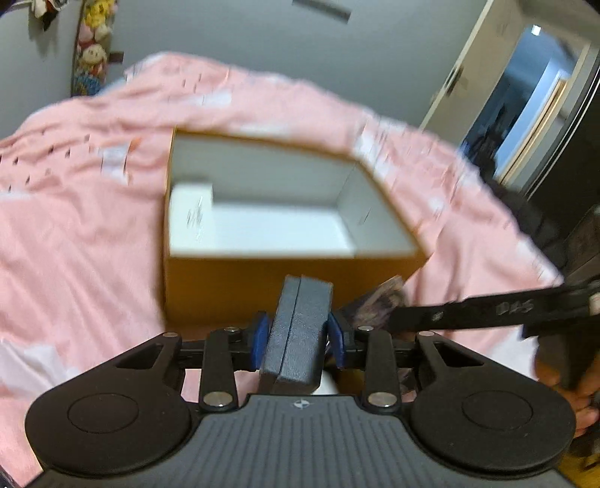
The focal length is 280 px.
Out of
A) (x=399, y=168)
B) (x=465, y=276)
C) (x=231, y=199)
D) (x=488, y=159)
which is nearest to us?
(x=465, y=276)

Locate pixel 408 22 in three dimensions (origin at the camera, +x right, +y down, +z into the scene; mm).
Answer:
(805, -1707, 1461)

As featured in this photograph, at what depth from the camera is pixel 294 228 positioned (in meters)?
0.437

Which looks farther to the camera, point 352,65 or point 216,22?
point 352,65

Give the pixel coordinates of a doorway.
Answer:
(525, 105)

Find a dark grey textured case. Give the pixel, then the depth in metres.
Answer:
[300,330], 0.139 metres

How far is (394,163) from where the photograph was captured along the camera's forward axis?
800mm

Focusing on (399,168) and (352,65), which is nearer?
(399,168)

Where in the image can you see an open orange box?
(263,285)

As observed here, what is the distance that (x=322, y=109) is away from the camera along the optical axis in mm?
603

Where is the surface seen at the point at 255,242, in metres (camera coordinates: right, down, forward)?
(-0.064, -0.011, 0.386)

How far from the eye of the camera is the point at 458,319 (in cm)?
14.7

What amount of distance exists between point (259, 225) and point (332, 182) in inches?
5.92

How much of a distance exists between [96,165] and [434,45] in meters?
2.371

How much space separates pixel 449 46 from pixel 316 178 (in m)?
2.212

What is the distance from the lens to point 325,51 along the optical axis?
1.638 m

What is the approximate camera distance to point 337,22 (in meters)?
1.481

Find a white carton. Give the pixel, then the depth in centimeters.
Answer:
(191,222), 32.8 centimeters

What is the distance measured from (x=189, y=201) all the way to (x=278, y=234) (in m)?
0.139

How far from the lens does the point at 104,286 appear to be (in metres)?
0.199

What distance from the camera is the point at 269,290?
0.256m
